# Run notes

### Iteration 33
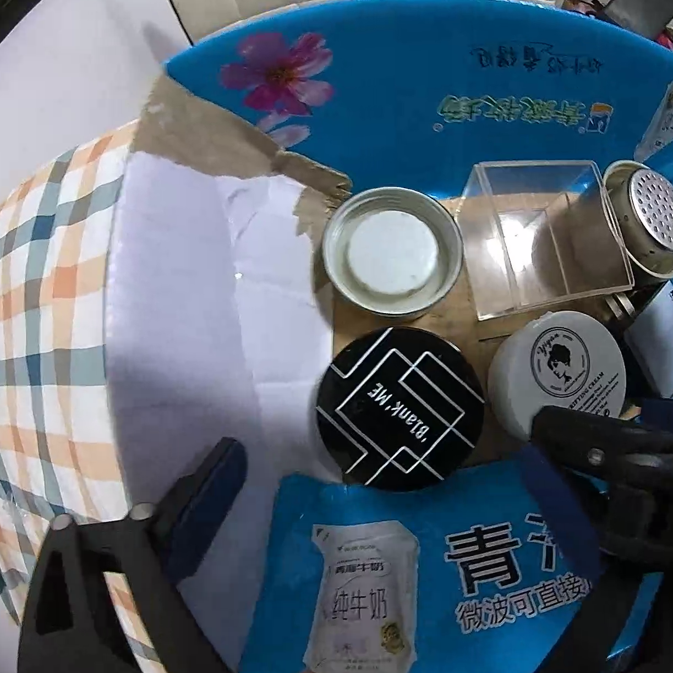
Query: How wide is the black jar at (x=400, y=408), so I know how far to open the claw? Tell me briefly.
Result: 72 millimeters wide.
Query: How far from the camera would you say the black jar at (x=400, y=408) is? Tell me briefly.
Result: The black jar at (x=400, y=408) sits about 139 millimeters away.
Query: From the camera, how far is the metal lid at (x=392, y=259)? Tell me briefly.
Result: Roughly 149 millimeters from the viewpoint.

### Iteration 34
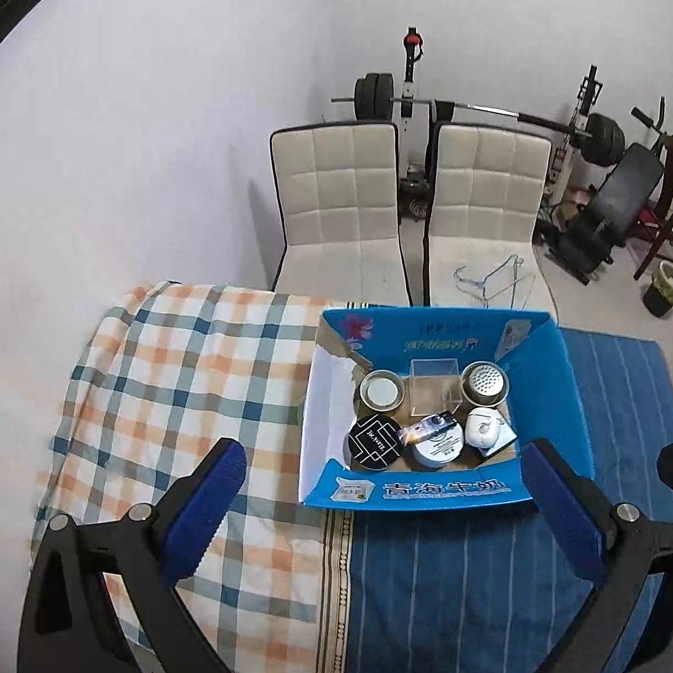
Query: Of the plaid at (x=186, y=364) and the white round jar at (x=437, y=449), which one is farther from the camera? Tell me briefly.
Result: The plaid is farther.
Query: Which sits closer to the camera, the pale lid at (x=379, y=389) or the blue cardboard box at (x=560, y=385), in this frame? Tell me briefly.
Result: Should be the blue cardboard box.
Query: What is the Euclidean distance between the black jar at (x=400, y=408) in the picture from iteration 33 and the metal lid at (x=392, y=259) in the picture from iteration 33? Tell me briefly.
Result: I get 66 millimeters.
